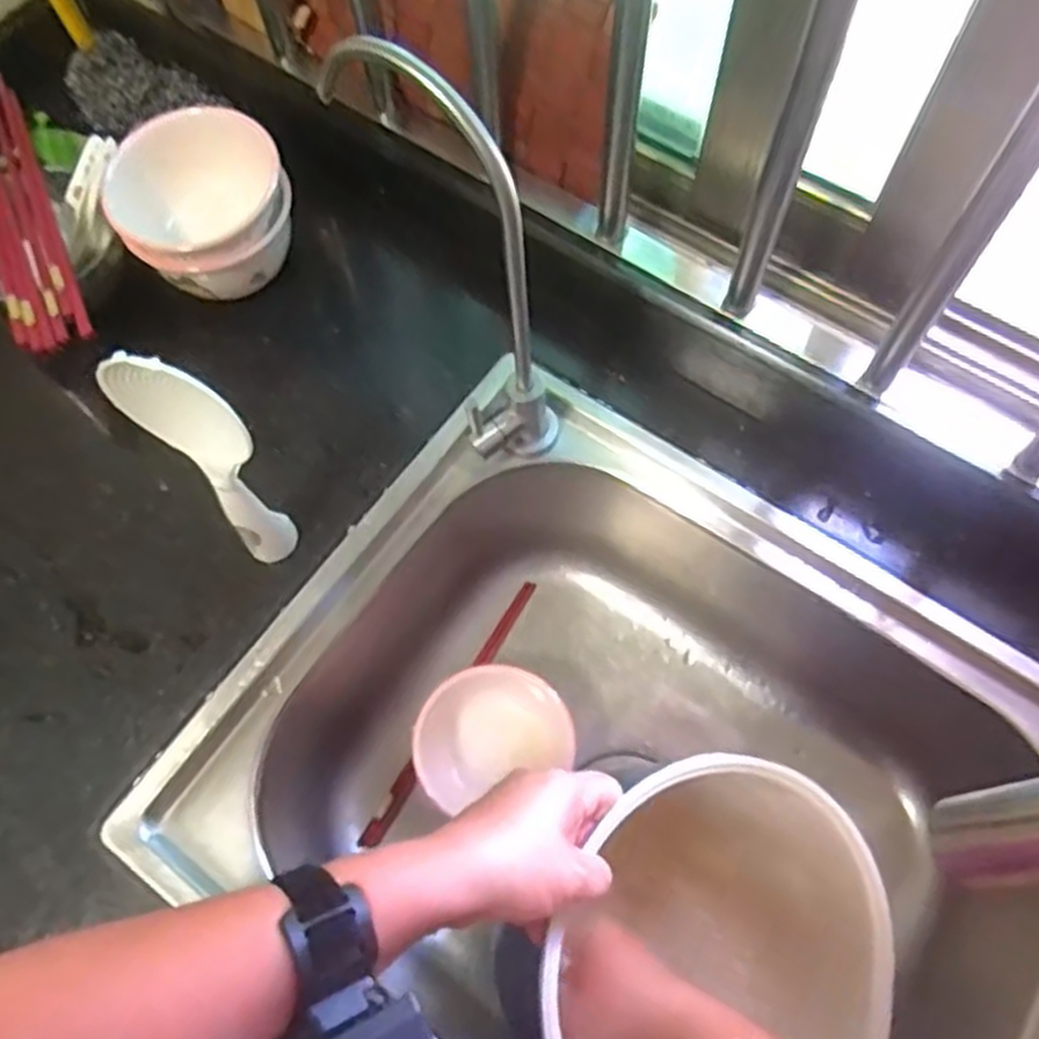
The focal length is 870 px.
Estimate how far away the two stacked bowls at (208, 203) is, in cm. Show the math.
Endpoints: (200, 106), (202, 299)
Real size ≈ 13.2 cm
Size in the image = √((202 - 200)² + (299 - 106)²) = 193 px
Depth = focal length · real size / size in the image = 870 · 13.2 / 193 = 59.5 cm
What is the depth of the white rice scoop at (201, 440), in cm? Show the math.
Endpoints: (118, 351), (297, 546)
Real size ≈ 14.3 cm
Size in the image = √((297 - 118)² + (546 - 351)²) = 265 px
Depth = focal length · real size / size in the image = 870 · 14.3 / 265 = 46.9 cm
